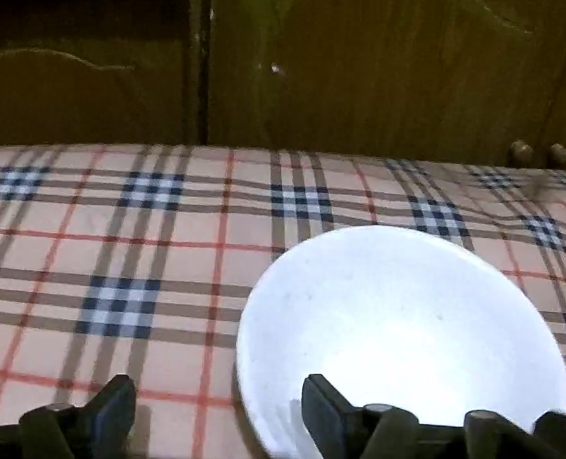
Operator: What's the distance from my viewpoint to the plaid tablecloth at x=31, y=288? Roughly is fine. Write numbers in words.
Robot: twenty-three centimetres
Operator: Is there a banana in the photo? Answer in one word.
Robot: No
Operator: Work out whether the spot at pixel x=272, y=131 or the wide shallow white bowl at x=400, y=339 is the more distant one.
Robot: the spot at pixel x=272, y=131
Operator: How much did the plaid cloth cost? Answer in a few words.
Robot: Can't tell from the photo.
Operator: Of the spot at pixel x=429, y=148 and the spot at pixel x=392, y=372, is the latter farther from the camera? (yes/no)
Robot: no
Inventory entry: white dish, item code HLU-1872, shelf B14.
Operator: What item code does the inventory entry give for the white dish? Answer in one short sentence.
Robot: The item code is HLU-1872.
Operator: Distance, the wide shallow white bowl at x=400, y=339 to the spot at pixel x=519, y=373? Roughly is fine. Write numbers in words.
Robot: six centimetres
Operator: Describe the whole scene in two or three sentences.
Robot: A plain white dish sits on a beige cloth with a plaid pattern of red, grey and navy lines. Behind the cloth is a dark brown surface that looks like wooden panels. Black parts, likely of the gripper, show along the bottom edge.
